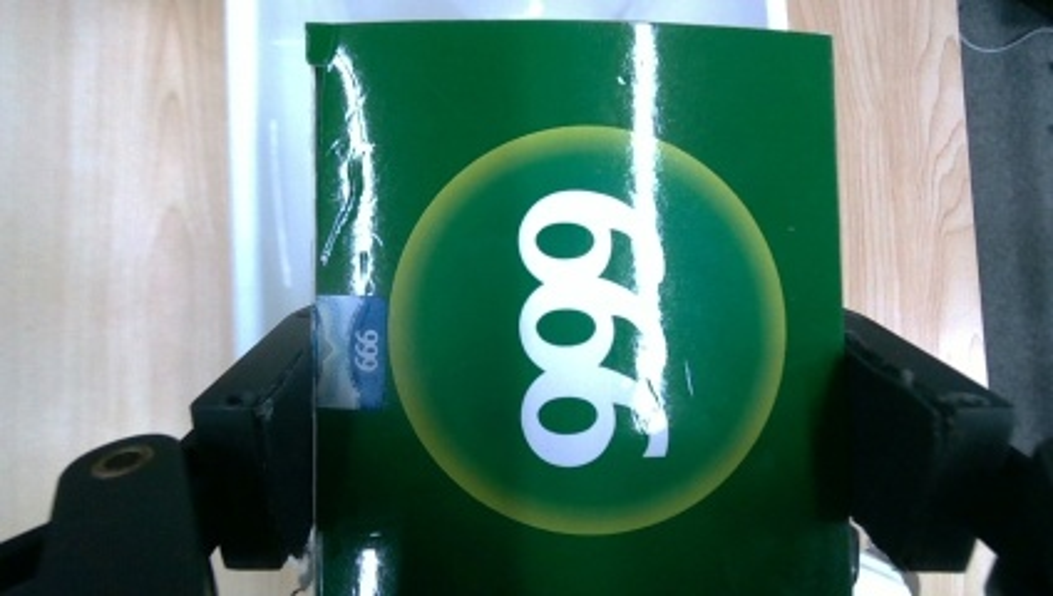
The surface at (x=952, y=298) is 0 in above the work surface.
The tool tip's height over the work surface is 7 in.
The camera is 11 in above the work surface.
